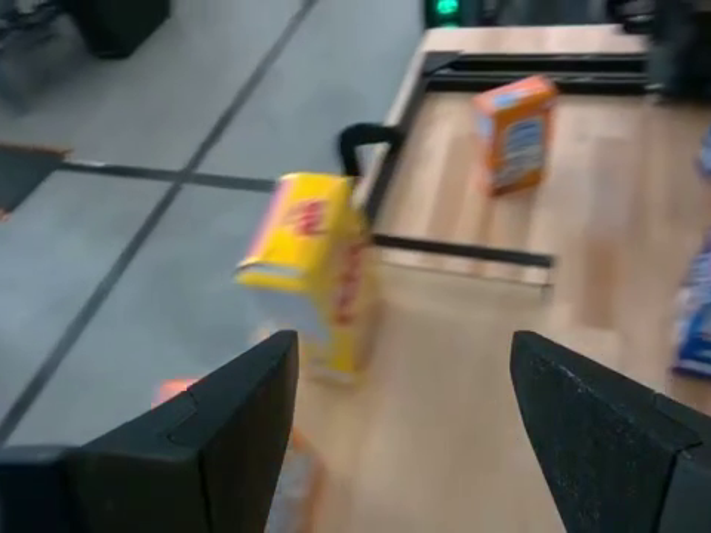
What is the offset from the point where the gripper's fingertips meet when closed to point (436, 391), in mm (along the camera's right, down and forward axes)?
(39, 60, 196)

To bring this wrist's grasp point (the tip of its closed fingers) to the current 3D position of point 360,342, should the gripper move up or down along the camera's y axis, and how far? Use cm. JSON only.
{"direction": "down", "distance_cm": 2.9}

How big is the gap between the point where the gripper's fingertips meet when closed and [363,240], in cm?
18.8

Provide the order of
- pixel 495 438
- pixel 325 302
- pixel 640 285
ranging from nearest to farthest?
1. pixel 325 302
2. pixel 495 438
3. pixel 640 285

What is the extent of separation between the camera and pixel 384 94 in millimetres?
2317

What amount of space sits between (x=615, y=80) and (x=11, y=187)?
2825 mm

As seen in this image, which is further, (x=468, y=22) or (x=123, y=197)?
(x=123, y=197)

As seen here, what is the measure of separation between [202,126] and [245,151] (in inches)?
15.38

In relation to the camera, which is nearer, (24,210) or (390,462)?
(390,462)

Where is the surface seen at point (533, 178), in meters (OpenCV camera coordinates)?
(0.220, -0.109, 0.586)

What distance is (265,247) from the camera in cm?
23.8

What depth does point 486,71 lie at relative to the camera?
0.745 meters

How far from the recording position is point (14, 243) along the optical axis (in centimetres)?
219.1

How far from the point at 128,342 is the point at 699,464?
185.9 cm

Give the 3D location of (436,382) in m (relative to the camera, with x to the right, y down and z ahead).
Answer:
(0.052, 0.075, 0.308)

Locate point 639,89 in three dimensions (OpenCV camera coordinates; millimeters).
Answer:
(389, -243, 644)

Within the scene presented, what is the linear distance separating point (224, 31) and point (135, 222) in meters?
1.684

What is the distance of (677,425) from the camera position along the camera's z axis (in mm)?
63

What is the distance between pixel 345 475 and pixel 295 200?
165 millimetres

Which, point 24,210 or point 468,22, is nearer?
point 468,22

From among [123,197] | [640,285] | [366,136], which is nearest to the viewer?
[640,285]

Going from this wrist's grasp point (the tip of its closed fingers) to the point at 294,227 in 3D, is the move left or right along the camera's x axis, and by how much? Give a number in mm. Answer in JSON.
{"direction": "left", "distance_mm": 44}

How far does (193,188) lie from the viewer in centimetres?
216.0

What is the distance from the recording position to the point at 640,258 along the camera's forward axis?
19.65 inches

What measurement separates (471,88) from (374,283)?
52.3cm

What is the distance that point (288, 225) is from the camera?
9.61 inches

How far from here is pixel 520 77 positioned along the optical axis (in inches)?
27.81
